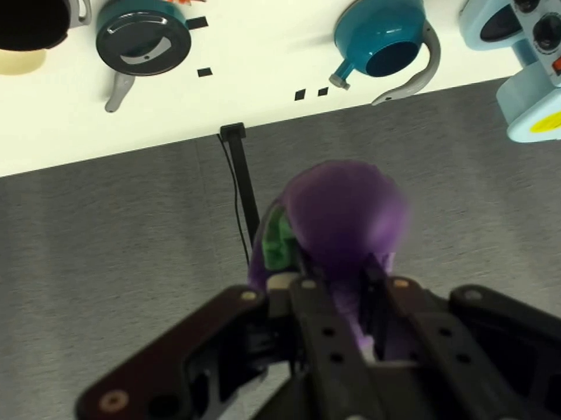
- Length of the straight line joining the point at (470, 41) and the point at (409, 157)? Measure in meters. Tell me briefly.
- The distance of the point at (470, 41) from the point at (409, 157) is about 0.59 meters.
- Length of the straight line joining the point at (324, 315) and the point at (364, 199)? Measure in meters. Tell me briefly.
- The distance of the point at (324, 315) from the point at (364, 199) is about 0.06 meters.
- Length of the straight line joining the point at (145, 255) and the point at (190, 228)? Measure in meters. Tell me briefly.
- The distance of the point at (145, 255) from the point at (190, 228) is about 0.14 meters.
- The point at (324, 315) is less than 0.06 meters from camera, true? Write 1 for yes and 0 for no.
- 0
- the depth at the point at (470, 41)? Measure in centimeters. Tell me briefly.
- The estimated depth of the point at (470, 41) from the camera is 65 centimeters.
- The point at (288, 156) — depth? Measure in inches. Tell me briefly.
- The depth of the point at (288, 156) is 49 inches.
